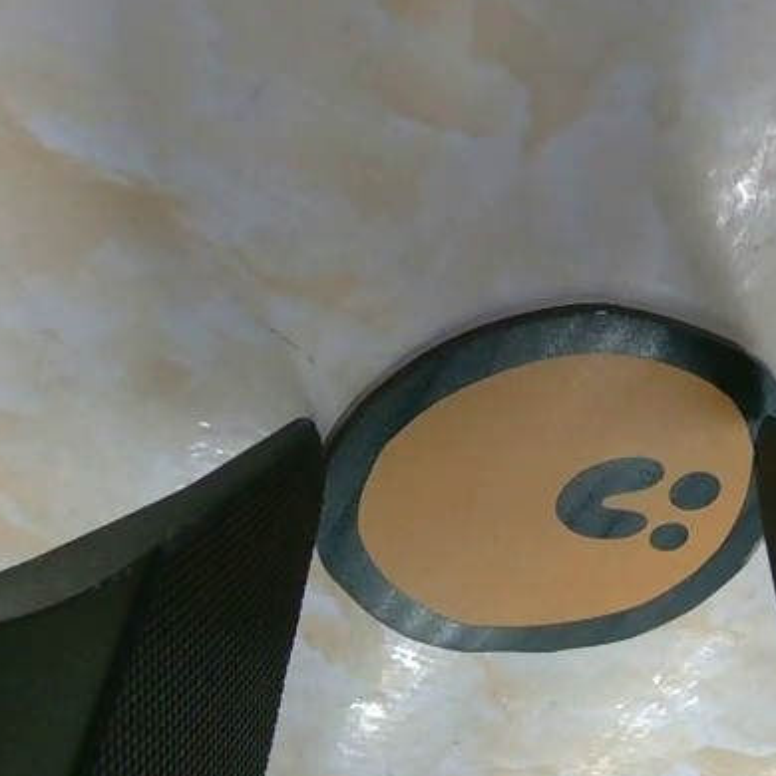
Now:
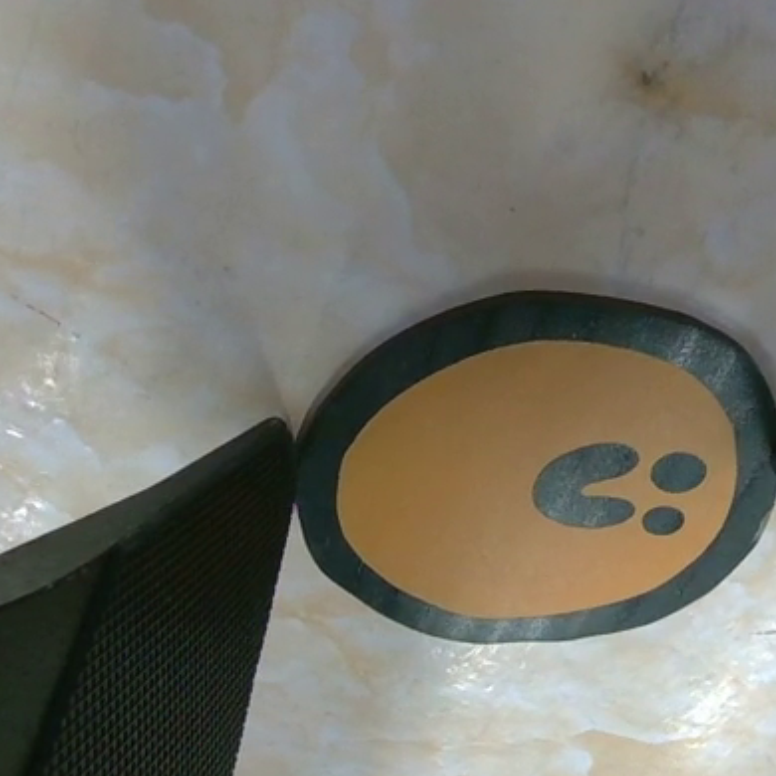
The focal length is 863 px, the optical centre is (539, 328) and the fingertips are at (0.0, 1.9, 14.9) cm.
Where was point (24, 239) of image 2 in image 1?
[286, 264]
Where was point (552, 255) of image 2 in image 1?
out of view
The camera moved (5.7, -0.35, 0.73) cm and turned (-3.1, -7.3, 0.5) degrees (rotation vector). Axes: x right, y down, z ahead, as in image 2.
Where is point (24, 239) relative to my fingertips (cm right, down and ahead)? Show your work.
Match in image 1: (286, 264)
Lens distortion: small
With the camera's turn undone = (286, 264) rotated by (3.1, 7.3, -0.5) degrees = (400, 221)
Shift in x = 400 - 24 = 376 px
Pixels from centre = 400 - 539 = -139 px
Depth = (focal length * move right - pixels from centre * move ahead) / shift = (863 * 5.7 - (-139) * 0.73) / 376 = (4919.1 - (-101.47)) / 376 = 5020.57 / 376 = 13.4 cm
Right of the camera = (x - centre x) * depth / focal length = (24 - 539) * 13.4 / 863 = -8.0 cm
Down from the camera = (y - centre y) * depth / focal length = (239 - 328) * 13.4 / 863 = -1.4 cm
Offset = (right, down, depth) - fingertips = (-8.0, -1.4, 13.4) - (0.0, 1.9, 14.9) = (-8.0, -3.3, -1.5) cm
Between the fingers? no
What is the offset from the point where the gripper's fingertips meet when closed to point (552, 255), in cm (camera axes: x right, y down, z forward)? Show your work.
Match in image 1: out of view, so can't triangulate
Estimated depth ~ 13.1 cm
Right of the camera = (x - centre x) * depth / focal length = (552 - 539) * 13.1 / 863 = 0.2 cm
Down from the camera = (y - centre y) * depth / focal length = (255 - 328) * 13.1 / 863 = -1.1 cm
Offset = (right, down, depth) - fingertips = (0.2, -1.1, 13.1) - (0.0, 1.9, 14.9) = (0.2, -3.0, -1.8) cm
Between the fingers? no
